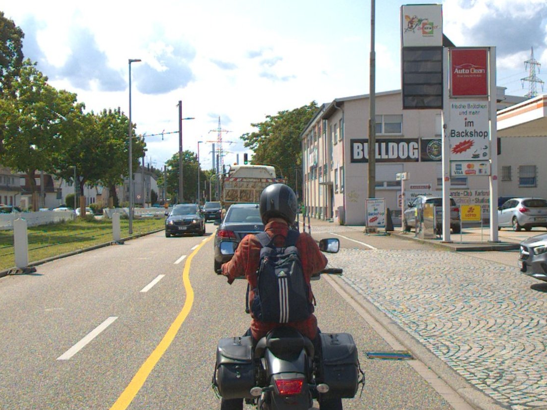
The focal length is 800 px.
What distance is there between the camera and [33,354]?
8.19 meters

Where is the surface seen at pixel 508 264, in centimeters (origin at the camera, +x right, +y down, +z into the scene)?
(536, 128, 1817)

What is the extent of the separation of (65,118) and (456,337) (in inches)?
2042

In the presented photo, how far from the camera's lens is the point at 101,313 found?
11314 millimetres

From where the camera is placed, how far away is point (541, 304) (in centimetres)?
1124

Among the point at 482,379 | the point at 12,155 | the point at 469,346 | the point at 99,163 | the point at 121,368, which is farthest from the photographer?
the point at 99,163

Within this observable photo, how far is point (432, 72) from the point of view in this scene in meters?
25.7

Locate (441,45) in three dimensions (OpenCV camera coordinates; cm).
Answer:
(534, -486, 2548)

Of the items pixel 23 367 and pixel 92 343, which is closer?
pixel 23 367

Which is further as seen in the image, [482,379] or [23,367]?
[23,367]

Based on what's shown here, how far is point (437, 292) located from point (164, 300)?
450 centimetres

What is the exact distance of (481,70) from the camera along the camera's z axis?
25.7 metres

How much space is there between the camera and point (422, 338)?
9.03 meters

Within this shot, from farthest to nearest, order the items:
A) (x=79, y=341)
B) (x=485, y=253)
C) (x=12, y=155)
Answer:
(x=12, y=155) > (x=485, y=253) > (x=79, y=341)

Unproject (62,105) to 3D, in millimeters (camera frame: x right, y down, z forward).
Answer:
(-15892, -7147, 60061)

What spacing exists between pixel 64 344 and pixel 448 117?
1912 cm

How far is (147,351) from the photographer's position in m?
8.48

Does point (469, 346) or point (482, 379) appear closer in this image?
point (482, 379)

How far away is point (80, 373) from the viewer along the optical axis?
287 inches

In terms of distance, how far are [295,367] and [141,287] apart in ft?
33.5

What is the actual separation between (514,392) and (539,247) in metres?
7.15

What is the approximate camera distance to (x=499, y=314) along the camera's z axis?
10.5 meters

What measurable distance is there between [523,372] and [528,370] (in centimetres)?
6
